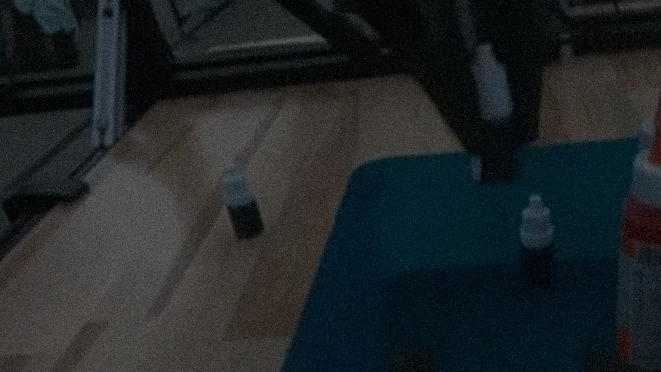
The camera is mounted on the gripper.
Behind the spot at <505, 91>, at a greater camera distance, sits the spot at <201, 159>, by 14 in.
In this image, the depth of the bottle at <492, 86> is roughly 10 in.
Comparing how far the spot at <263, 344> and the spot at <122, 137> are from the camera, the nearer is the spot at <263, 344>.
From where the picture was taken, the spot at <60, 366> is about 15 in away.
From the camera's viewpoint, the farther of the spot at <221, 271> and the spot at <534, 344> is the spot at <221, 271>.
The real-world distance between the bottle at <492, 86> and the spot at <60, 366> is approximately 11 in.
